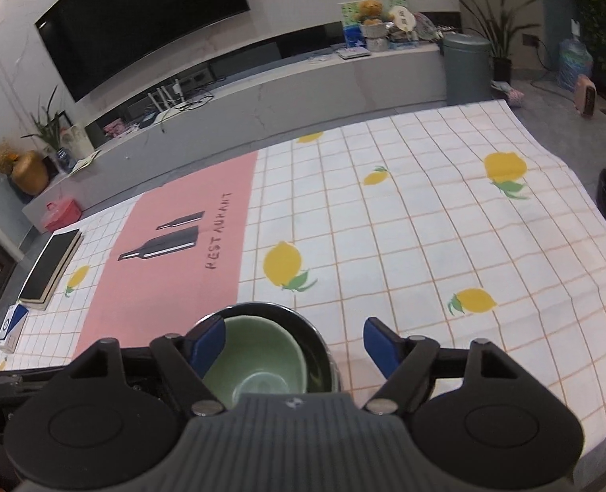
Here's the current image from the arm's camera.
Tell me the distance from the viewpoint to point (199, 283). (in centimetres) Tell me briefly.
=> From the viewpoint of this photo, point (199, 283) is 37.4 centimetres away.
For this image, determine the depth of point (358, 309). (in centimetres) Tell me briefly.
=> From the lens, point (358, 309) is about 29.3 centimetres away.
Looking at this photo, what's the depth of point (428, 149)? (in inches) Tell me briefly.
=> The z-distance from the camera to point (428, 149) is 17.2 inches.
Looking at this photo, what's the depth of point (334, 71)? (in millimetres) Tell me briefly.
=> From where the picture was taken, point (334, 71) is about 1276 millimetres away.
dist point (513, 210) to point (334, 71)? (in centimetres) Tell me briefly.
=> The Euclidean distance from point (513, 210) to point (334, 71) measures 126.0 centimetres.
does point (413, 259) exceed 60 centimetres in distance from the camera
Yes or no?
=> No
